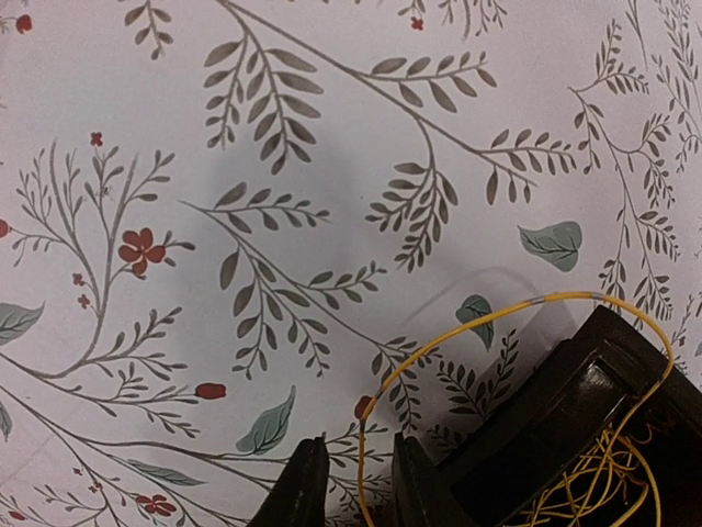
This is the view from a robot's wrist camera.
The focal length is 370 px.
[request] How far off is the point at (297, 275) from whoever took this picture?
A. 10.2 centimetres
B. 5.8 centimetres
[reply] A. 10.2 centimetres
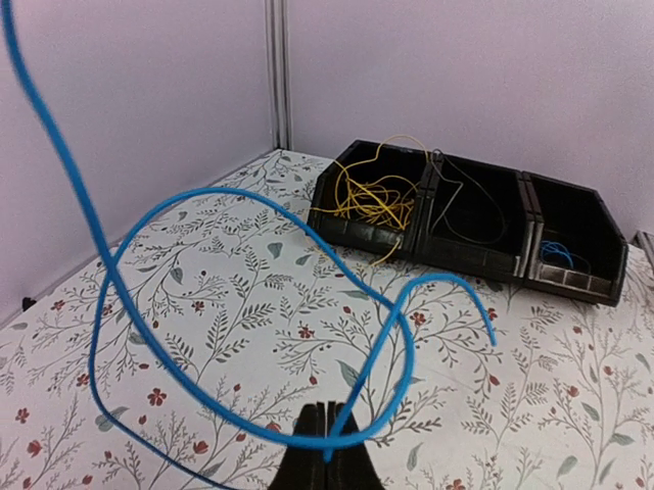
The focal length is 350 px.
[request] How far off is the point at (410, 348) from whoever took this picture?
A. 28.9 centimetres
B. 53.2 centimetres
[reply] A. 28.9 centimetres
